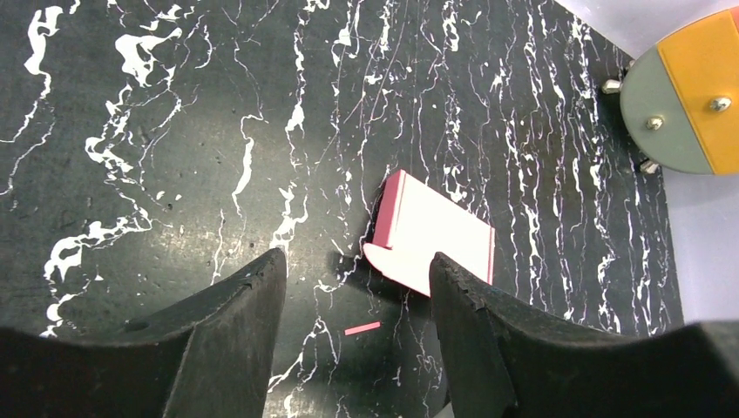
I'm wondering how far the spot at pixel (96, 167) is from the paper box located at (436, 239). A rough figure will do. 11 inches.
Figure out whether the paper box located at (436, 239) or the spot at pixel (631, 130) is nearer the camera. The paper box located at (436, 239).
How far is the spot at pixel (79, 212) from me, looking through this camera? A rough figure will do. 9 inches.
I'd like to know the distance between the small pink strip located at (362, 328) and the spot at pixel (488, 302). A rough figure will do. 10 inches.
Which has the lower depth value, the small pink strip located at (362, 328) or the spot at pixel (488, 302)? The spot at pixel (488, 302).
